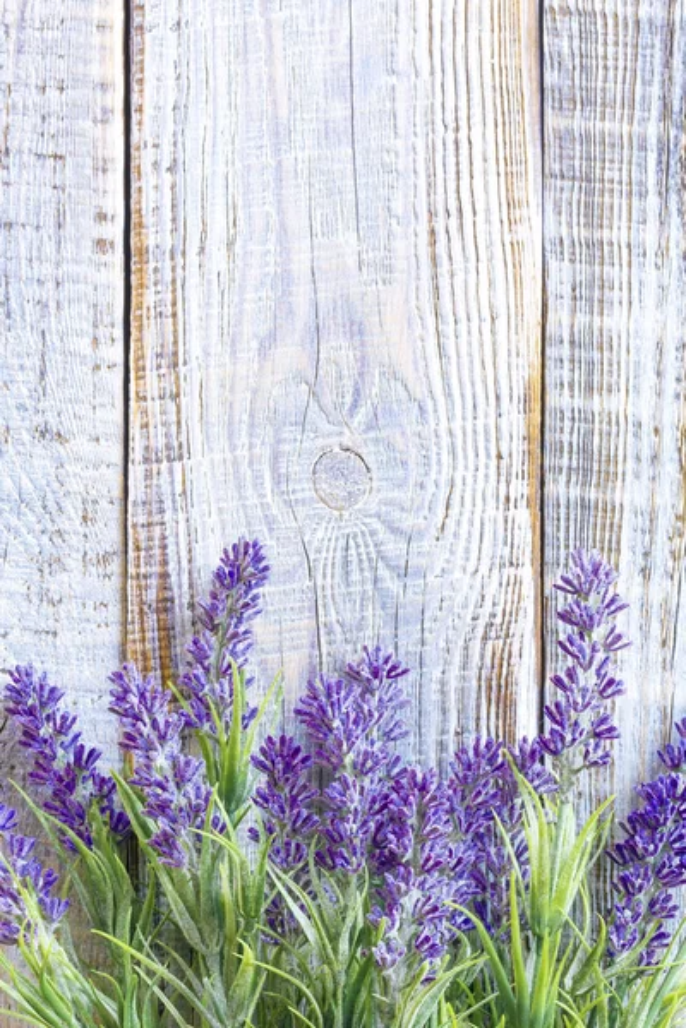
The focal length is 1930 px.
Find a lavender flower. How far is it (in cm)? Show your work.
Pixel: (585, 669)
Edges: (565, 792), (594, 550)
Size in pixels = sqrt((594 - 565)^2 + (792 - 550)^2) = 244 px
Physical size: about 7.8 cm
Distance = focal length * physical size / size in pixels = 1930 * 7.8 / 244 = 61.7 cm
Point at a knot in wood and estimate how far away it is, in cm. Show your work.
Pixel: (342, 478)
Edges: (331, 449), (350, 506)
Size in pixels = sqrt((350 - 331)^2 + (506 - 449)^2) = 60 px
Physical size: about 2.1 cm
Distance = focal length * physical size / size in pixels = 1930 * 2.1 / 60 = 67.5 cm
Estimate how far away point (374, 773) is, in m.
0.610
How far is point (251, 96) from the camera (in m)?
0.666
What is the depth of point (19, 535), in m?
0.667
